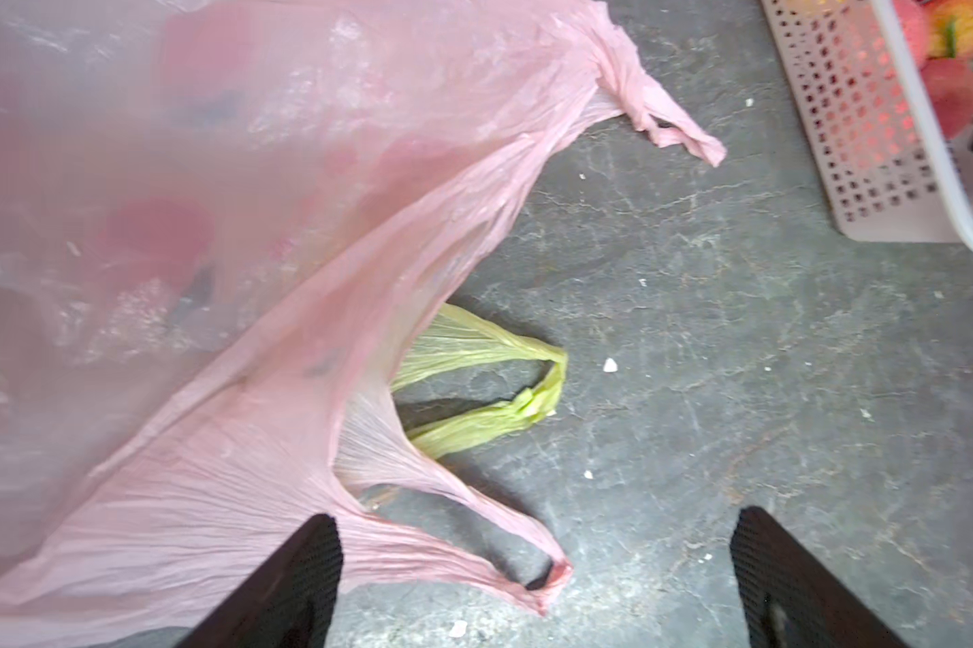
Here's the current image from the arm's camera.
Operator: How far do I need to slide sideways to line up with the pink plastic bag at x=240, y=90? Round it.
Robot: The side offset from the fingertips to the pink plastic bag at x=240, y=90 works out to 6 in left.
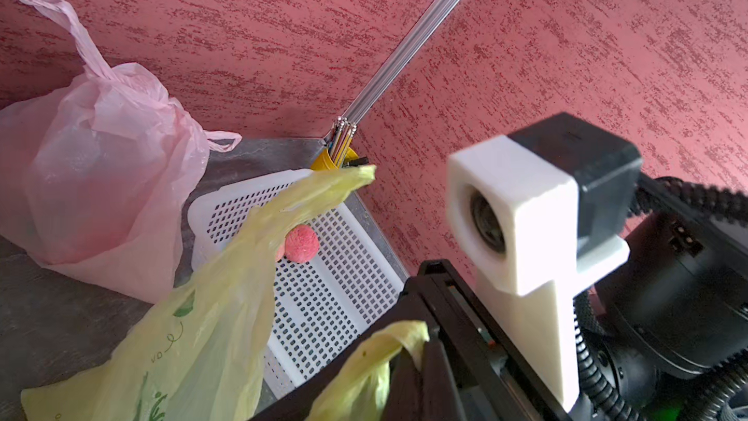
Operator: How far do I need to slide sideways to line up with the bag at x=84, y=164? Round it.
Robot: The side offset from the fingertips to the bag at x=84, y=164 works out to 14 in left.
